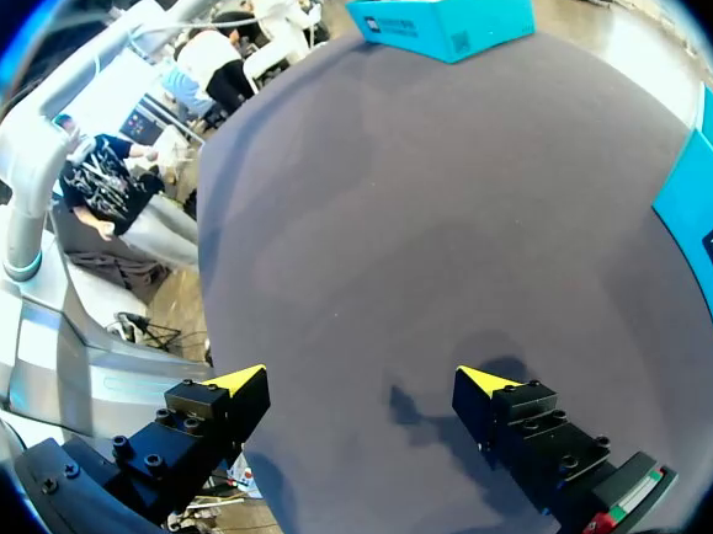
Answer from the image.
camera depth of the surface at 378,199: 31.6 cm
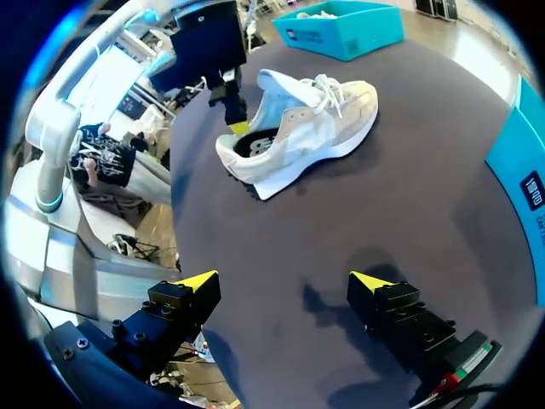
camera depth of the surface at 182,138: 57.4 cm
